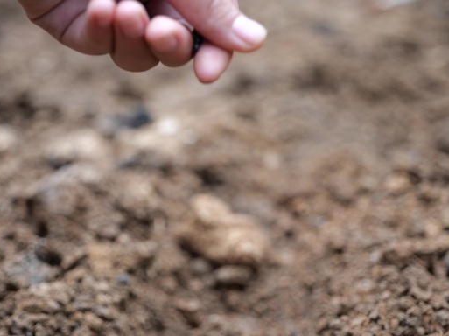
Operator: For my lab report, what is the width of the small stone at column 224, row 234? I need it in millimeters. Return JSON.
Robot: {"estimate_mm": 22}
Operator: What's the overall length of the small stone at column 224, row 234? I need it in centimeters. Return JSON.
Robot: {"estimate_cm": 3.7}
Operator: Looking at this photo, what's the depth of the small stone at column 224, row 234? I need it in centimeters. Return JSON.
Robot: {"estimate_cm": 34.0}
